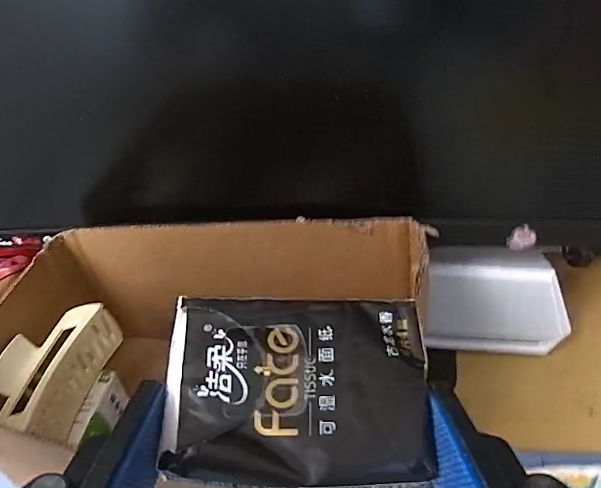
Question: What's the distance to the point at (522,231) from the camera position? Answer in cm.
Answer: 25.1cm

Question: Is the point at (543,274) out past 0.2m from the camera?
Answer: Yes

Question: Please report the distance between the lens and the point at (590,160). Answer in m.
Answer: 0.218m

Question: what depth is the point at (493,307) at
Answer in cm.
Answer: 28.8cm

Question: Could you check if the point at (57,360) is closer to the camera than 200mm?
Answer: No

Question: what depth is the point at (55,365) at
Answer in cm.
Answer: 23.5cm

